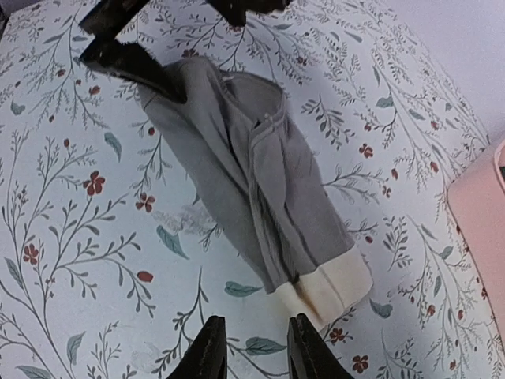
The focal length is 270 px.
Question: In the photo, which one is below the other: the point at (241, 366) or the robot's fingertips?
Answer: The point at (241, 366).

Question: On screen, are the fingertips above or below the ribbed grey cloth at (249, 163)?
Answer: Below.

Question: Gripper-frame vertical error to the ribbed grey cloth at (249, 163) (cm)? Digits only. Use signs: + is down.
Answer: -3

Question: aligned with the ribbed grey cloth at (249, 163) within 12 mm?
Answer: No.

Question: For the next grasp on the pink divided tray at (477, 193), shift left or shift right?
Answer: right

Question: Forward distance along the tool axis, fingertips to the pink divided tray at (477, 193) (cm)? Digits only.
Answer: 12

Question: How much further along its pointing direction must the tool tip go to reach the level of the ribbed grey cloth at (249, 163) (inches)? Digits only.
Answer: 4

